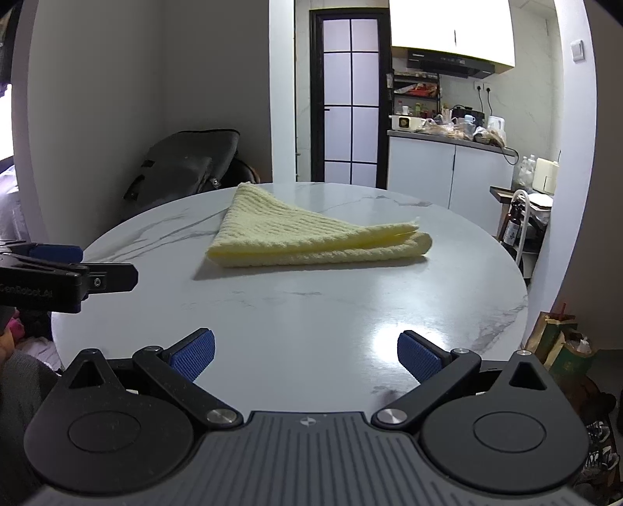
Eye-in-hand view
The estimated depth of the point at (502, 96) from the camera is 179.5 cm.
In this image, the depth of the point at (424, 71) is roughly 190.7 cm.
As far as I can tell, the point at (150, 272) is 28.5 cm from the camera.
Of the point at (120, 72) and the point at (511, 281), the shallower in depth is the point at (511, 281).
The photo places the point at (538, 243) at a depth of 102.2 cm.
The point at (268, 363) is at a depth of 17.9 cm.
